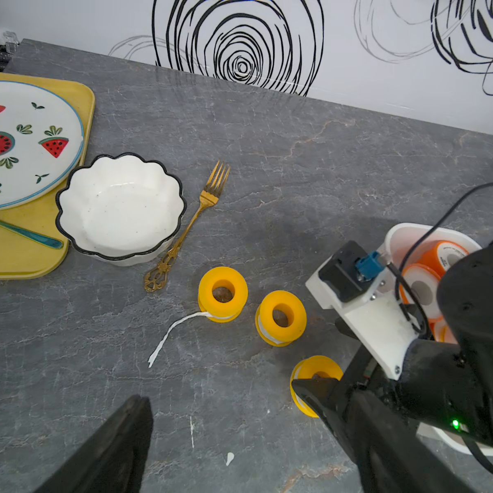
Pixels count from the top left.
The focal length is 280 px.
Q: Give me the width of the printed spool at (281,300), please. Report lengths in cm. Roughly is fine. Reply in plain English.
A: Edge to edge, the printed spool at (281,300) spans 6cm.
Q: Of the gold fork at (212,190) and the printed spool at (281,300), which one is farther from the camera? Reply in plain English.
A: Of the printed spool at (281,300) and the gold fork at (212,190), the one with the larger depth is the gold fork.
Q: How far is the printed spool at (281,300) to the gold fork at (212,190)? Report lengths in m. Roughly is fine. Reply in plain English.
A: The printed spool at (281,300) and the gold fork at (212,190) are 0.18m apart.
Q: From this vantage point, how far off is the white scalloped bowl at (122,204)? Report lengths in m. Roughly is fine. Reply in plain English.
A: Seen from the camera, the white scalloped bowl at (122,204) lies at a depth of 0.36m.
